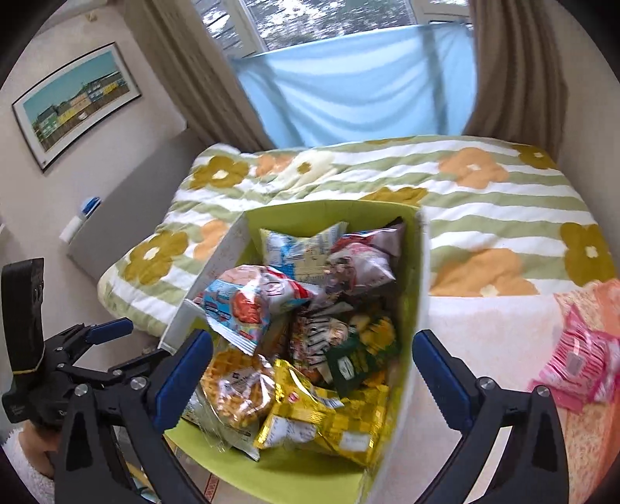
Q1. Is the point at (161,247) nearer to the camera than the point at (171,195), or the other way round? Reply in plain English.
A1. Checking the point at (171,195) against the point at (161,247), the one with less depth is the point at (161,247).

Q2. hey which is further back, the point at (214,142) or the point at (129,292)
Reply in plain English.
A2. For the point at (214,142) versus the point at (129,292), the deeper object is the point at (214,142).

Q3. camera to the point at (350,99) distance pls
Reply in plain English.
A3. The distance between the lens and the point at (350,99) is 107.0 centimetres.

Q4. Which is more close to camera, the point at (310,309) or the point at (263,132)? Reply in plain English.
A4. For the point at (310,309) versus the point at (263,132), closer to the camera is the point at (310,309).

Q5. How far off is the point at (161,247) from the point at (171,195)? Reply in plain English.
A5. Taking depth into account, the point at (171,195) and the point at (161,247) are 46.9 centimetres apart.

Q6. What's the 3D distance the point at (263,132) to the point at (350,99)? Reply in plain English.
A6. A straight line from the point at (263,132) to the point at (350,99) would be 55.2 centimetres long.

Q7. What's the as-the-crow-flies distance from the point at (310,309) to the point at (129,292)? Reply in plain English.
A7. The straight-line distance between the point at (310,309) and the point at (129,292) is 82.9 centimetres.

